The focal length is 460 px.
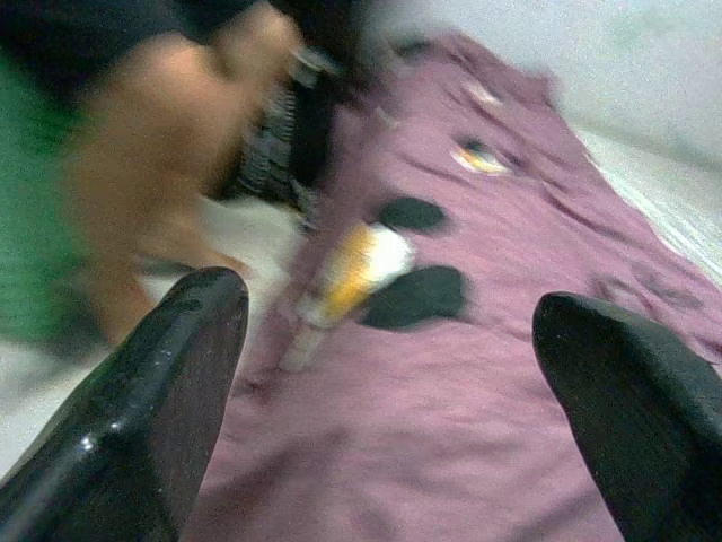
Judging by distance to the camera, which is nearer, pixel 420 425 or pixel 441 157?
pixel 420 425

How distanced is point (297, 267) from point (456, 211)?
18.82 inches

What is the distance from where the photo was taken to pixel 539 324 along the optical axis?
4.03 inches

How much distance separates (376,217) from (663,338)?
0.460 metres

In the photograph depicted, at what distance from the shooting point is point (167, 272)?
0.918 meters

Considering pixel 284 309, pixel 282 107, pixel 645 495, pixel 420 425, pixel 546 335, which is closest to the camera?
pixel 645 495

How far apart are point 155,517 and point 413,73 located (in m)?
1.144

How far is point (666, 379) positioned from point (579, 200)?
0.679 meters

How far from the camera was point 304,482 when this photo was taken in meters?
0.279

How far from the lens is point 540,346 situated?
103 mm

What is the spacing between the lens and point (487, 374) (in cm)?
29.8

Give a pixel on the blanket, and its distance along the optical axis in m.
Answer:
(473, 374), 0.296 m

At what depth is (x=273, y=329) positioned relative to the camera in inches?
32.27

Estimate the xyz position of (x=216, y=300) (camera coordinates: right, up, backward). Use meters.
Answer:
(-0.026, -0.006, -0.082)

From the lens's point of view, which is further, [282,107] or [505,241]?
[282,107]

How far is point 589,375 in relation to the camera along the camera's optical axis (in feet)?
0.269

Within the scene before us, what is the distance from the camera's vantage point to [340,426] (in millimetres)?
279

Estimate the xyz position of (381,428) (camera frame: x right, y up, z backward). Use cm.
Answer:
(1.0, -9.0, -25.9)
